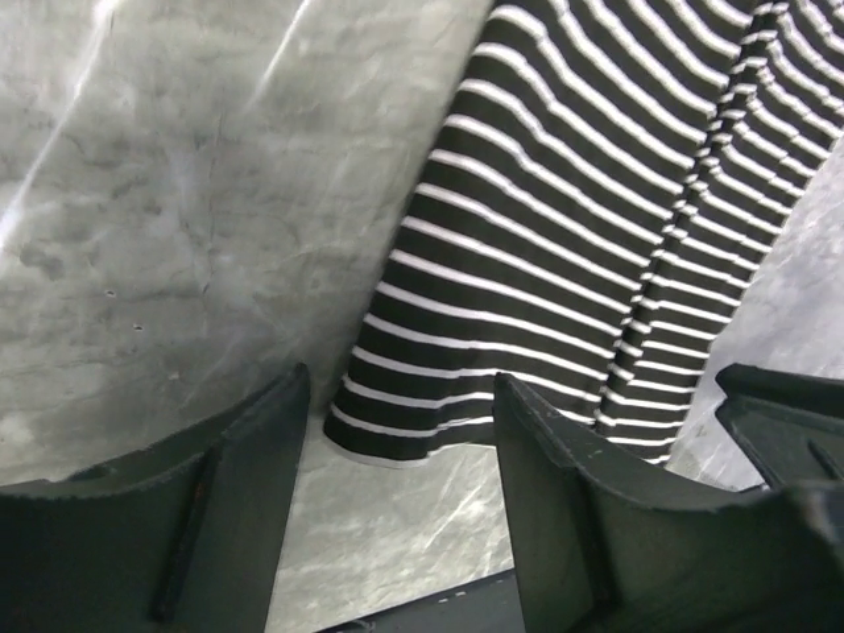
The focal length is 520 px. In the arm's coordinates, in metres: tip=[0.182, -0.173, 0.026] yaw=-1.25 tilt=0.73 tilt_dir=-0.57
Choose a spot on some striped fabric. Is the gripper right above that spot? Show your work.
Striped fabric: at (628, 150)
Where the gripper would land: (399, 380)
Gap right in the image ≈ 0.096 m
Gap up in the image ≈ 0.057 m
Image right, in the arm's axes = (cos(yaw), sin(yaw)) = (cos(-1.25), sin(-1.25)) = (0.315, -0.949)
Image up, in the arm's axes = (-sin(yaw), cos(yaw)) = (0.949, 0.315)
Move = gap right × image right + gap up × image up = 0.096 × (0.315, -0.949) + 0.057 × (0.949, 0.315) = (0.084, -0.073) m
Goal = tip + move = (0.182, -0.173) + (0.084, -0.073) = (0.266, -0.246) m
Distance to move = √(0.084² + (-0.073)²) = 0.111 m
Lined up (within 0.02 m)? 0.111 ≥ 0.02, so no
